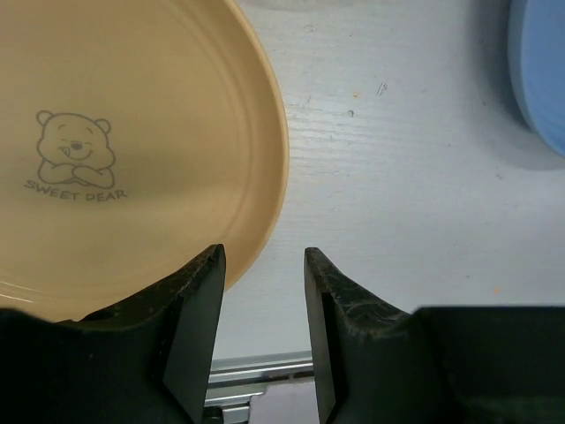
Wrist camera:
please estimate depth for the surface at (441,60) From the viewpoint of this photo, the surface at (441,60) is 0.180 m away.
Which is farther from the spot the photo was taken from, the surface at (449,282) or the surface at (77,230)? Comparing the surface at (77,230) and the surface at (449,282), the more distant object is the surface at (449,282).
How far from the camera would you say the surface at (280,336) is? The surface at (280,336) has a depth from the camera of 0.264 m.
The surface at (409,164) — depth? In this image, the depth of the surface at (409,164) is roughly 0.208 m.
